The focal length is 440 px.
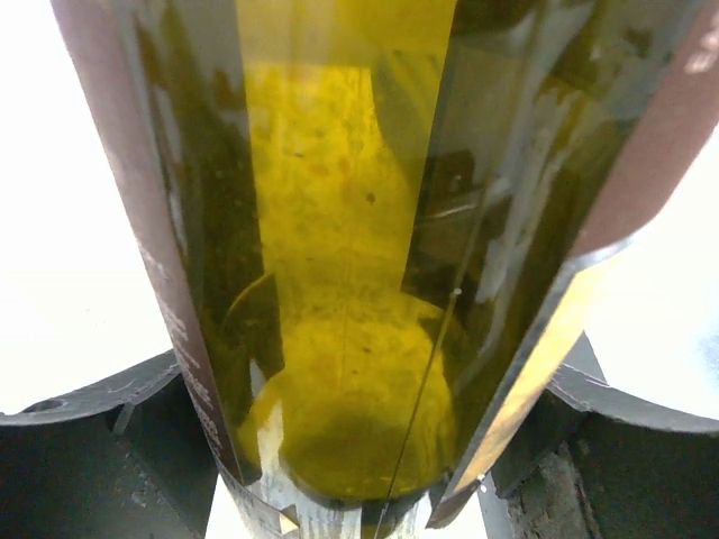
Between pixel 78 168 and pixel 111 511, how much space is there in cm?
50.7

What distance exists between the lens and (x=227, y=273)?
0.196 ft

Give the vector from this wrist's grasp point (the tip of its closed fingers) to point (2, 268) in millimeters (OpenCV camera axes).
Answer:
(-330, -24, 251)

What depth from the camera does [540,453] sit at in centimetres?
9.2

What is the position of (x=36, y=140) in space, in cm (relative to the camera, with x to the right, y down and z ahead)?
(-36.3, -14.9, 48.5)

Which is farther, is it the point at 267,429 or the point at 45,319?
the point at 45,319

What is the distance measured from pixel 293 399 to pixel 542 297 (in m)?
0.042

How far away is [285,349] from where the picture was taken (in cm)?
6.7

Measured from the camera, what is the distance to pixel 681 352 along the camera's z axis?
47.2cm

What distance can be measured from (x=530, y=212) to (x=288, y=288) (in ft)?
0.108

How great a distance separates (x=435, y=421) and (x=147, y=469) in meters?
0.055

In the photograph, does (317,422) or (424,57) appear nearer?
(424,57)

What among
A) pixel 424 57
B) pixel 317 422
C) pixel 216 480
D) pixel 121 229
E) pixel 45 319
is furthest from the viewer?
pixel 121 229

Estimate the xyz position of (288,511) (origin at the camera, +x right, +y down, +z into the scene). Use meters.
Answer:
(-0.015, 0.050, 0.092)

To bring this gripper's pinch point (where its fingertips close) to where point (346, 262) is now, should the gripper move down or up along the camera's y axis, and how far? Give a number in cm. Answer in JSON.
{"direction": "up", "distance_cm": 2.1}

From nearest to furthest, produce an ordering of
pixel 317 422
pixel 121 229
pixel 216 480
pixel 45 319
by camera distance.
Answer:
pixel 317 422
pixel 216 480
pixel 45 319
pixel 121 229

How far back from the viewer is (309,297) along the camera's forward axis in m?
0.061

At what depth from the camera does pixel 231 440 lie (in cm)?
8.0

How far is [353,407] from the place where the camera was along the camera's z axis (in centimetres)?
7.2

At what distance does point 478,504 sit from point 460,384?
1.150ft

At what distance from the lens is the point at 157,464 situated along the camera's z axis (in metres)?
0.087

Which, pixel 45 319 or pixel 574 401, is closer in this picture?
pixel 574 401

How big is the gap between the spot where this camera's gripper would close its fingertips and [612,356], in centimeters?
41.1

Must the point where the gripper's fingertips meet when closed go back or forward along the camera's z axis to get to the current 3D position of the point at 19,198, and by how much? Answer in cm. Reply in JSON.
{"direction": "forward", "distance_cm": 29.4}

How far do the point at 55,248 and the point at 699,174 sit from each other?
84.1 centimetres

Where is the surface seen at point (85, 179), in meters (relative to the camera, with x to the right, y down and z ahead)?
(-0.297, -0.102, 0.468)

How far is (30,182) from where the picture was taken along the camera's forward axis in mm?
455
